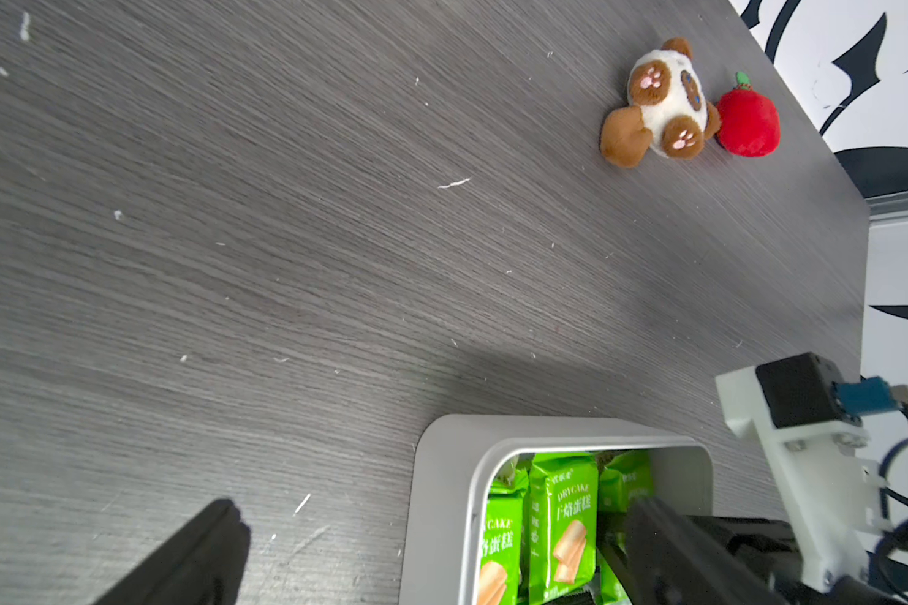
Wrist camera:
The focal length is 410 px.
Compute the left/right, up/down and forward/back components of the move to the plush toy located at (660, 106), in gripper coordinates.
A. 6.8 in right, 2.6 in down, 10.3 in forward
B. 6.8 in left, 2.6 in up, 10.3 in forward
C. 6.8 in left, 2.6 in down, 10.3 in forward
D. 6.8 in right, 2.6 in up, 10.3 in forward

D

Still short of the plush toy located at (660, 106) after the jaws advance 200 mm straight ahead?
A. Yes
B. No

A

